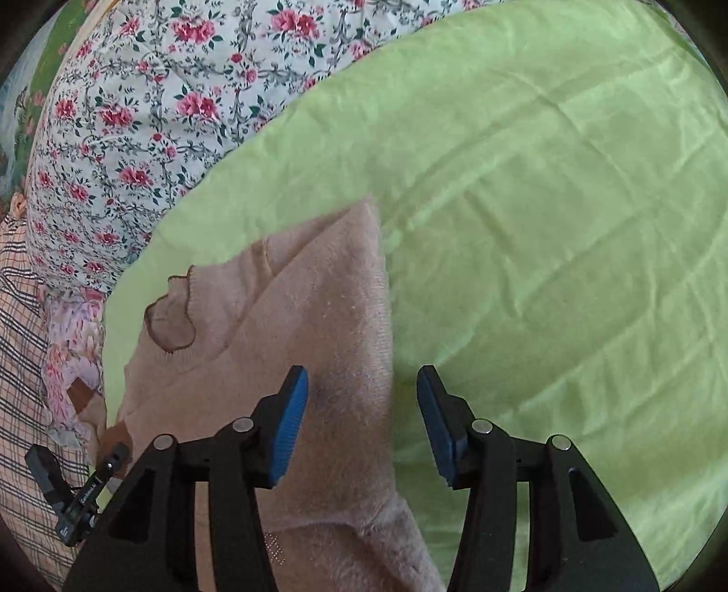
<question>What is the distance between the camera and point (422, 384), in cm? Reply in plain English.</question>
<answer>Roughly 10.2 cm from the viewpoint.</answer>
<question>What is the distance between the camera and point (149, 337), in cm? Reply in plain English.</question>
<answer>Roughly 25.8 cm from the viewpoint.</answer>
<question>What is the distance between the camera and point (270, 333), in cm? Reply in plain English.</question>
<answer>Roughly 16.0 cm from the viewpoint.</answer>
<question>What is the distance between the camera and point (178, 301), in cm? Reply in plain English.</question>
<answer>Roughly 23.3 cm from the viewpoint.</answer>
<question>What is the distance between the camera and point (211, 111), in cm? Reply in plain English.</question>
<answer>Roughly 22.9 cm from the viewpoint.</answer>
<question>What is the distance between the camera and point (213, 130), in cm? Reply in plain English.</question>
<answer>Roughly 25.1 cm from the viewpoint.</answer>
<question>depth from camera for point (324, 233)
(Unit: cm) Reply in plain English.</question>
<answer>Its depth is about 15.7 cm.</answer>
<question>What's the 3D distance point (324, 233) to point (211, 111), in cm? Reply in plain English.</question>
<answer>I get 24.1 cm.</answer>
